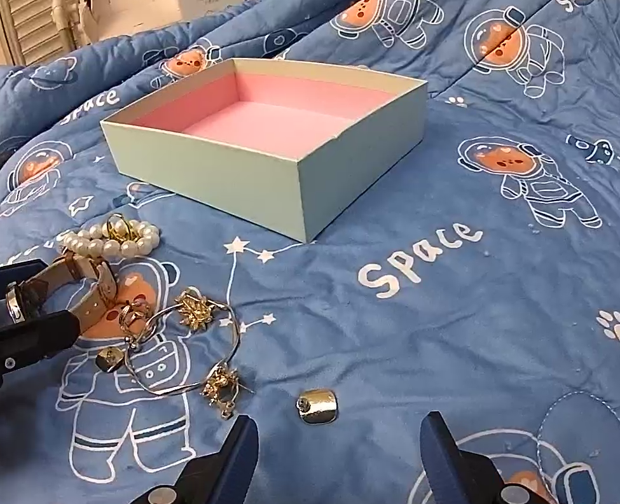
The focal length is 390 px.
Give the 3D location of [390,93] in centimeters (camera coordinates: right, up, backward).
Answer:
(5.8, 12.2, -27.6)

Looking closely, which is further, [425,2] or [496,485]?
[425,2]

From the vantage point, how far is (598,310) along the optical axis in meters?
0.151

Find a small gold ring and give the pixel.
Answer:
(316, 405)

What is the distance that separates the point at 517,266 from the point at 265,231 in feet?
0.437

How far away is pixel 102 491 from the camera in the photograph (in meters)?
0.108

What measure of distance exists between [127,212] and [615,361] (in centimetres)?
29.5

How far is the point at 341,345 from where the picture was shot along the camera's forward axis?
15.3cm

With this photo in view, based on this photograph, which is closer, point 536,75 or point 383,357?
point 383,357

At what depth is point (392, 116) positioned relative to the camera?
0.745 ft

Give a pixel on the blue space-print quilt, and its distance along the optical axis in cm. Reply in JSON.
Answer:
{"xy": [564, 286], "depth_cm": 16.3}

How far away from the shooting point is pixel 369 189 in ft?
0.770

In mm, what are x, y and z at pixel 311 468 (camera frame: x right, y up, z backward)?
(-1, -72, -116)

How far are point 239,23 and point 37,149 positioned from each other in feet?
0.817

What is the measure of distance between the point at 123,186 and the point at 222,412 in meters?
0.210

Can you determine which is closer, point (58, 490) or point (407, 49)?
point (58, 490)

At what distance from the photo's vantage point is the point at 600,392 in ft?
0.402

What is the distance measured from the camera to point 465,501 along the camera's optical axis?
0.064m

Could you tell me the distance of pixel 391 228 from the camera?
0.672 feet
